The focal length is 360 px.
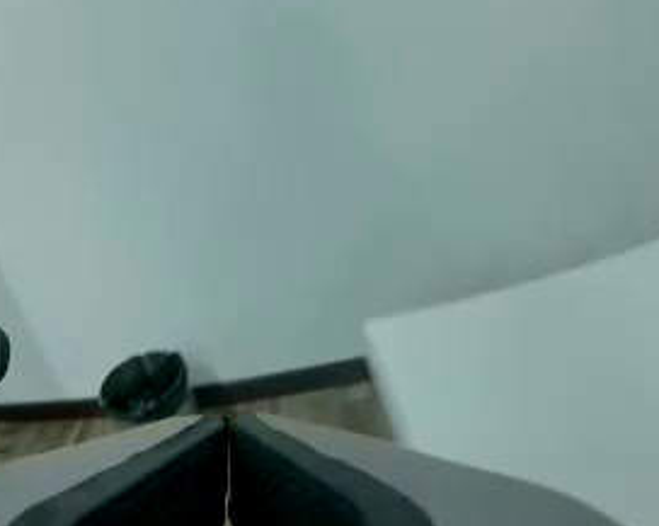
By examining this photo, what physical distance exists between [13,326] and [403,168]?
1229 millimetres

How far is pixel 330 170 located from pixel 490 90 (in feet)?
1.525

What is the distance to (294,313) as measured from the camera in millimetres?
1029

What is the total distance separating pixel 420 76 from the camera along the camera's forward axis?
0.823m

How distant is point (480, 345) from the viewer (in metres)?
0.225

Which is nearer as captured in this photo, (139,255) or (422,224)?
(139,255)

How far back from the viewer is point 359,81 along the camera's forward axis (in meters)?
0.798

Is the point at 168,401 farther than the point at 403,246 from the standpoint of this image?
No

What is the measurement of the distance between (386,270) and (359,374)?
0.365m

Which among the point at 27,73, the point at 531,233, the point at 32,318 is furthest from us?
the point at 531,233

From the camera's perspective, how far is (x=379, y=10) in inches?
29.05

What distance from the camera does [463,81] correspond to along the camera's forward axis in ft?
2.791

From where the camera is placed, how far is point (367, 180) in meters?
0.905

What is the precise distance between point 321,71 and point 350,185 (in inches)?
11.05

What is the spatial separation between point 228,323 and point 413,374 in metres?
0.855

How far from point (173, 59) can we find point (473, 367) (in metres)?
0.810

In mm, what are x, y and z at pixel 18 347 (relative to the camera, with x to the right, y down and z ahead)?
(-966, 298, 882)

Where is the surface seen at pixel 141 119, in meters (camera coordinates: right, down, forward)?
(-0.420, -0.331, 0.719)

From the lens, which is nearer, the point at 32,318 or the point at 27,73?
the point at 27,73

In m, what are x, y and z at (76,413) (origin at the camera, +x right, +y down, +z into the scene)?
(-0.834, 0.542, 1.012)

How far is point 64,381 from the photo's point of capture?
3.170 feet

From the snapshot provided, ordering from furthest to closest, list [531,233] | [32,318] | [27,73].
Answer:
[531,233]
[32,318]
[27,73]

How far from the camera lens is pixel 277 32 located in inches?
27.99
